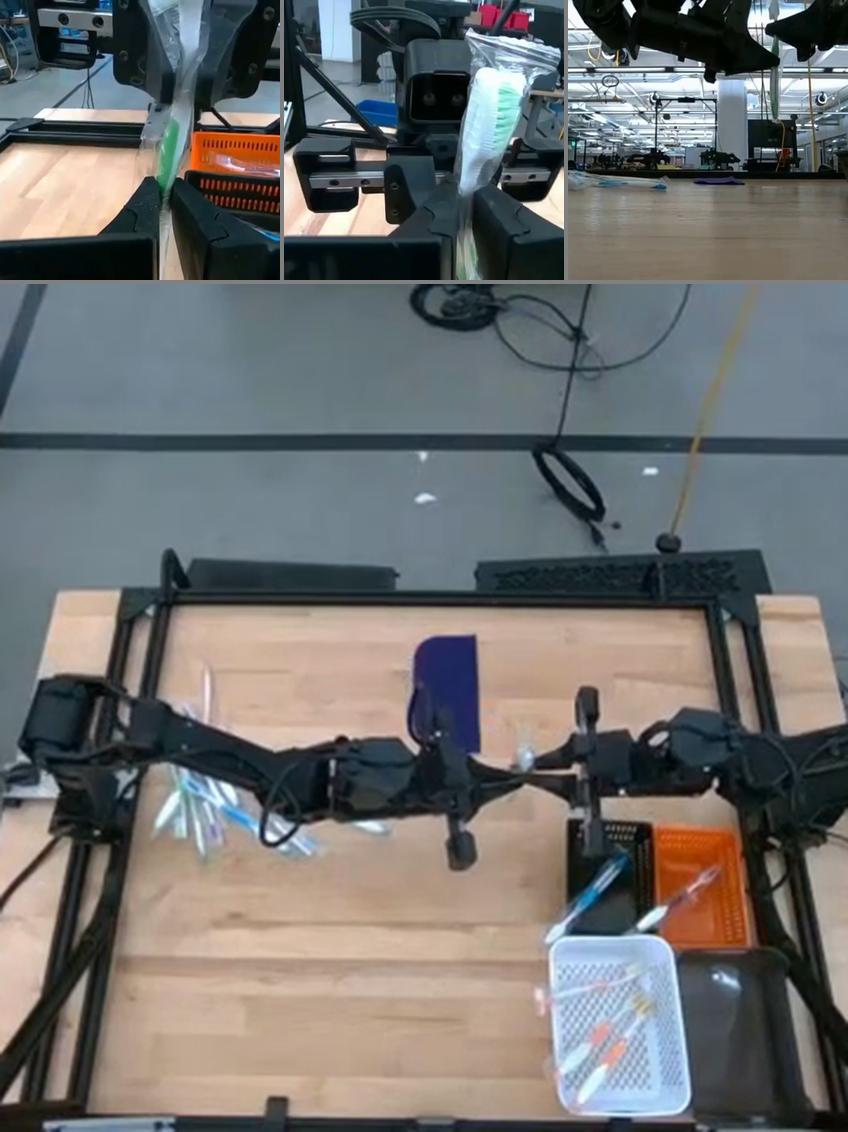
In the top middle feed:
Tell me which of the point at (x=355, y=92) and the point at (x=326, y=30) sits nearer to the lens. Closer: the point at (x=355, y=92)
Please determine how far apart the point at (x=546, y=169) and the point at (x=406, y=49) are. Straight line: 0.13 m.
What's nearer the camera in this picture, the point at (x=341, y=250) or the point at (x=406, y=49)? That would be the point at (x=341, y=250).
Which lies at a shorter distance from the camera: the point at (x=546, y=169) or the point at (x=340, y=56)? Should be the point at (x=546, y=169).
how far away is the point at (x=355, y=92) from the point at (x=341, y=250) Close to 3.98 m.
